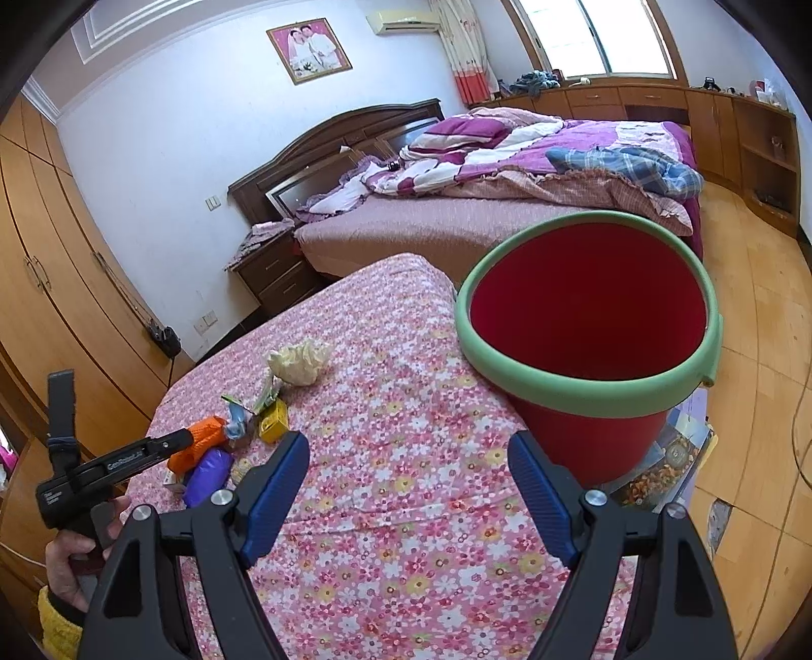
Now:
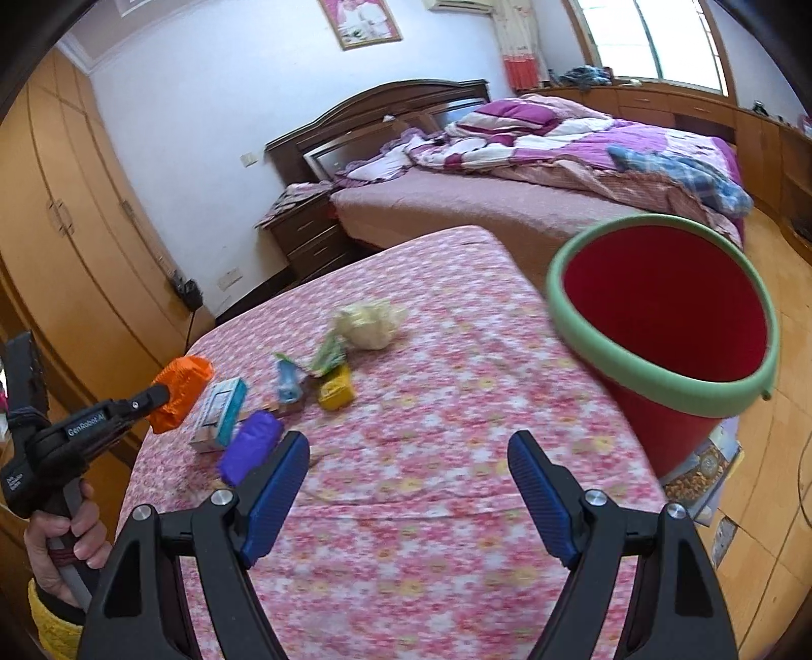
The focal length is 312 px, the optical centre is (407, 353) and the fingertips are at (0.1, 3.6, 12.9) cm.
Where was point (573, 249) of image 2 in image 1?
[487, 263]
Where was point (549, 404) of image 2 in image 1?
[446, 423]
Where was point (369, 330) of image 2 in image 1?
[296, 369]
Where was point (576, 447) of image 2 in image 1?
[469, 462]
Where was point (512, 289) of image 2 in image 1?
[428, 314]
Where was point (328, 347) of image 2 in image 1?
[267, 386]
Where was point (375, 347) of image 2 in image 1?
[304, 383]
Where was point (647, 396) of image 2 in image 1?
[551, 407]
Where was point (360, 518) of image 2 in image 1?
[288, 534]
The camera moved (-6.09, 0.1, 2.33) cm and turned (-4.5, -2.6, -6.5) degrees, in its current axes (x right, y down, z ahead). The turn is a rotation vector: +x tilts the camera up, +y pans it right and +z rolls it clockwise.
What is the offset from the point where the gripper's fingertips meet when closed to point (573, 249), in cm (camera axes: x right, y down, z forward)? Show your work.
In image 1: (487, 263)
Lens distortion: too large to triangulate
Depth by eye ≈ 27.1 cm
Right of the camera ≈ 16.8 cm
Down from the camera ≈ -10.5 cm
Offset = (right, down, depth) − fingertips = (16.8, -10.5, 27.1) − (0.1, 3.6, 12.9) = (16.7, -14.1, 14.2) cm
Between the fingers? no
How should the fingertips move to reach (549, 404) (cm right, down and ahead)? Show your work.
In image 1: (446, 423)
Lens distortion: too large to triangulate
Depth by eye ≈ 18.6 cm
Right of the camera ≈ 9.2 cm
Down from the camera ≈ 3.4 cm
Offset = (right, down, depth) − fingertips = (9.2, 3.4, 18.6) − (0.1, 3.6, 12.9) = (9.1, -0.2, 5.7) cm
Between the fingers? no
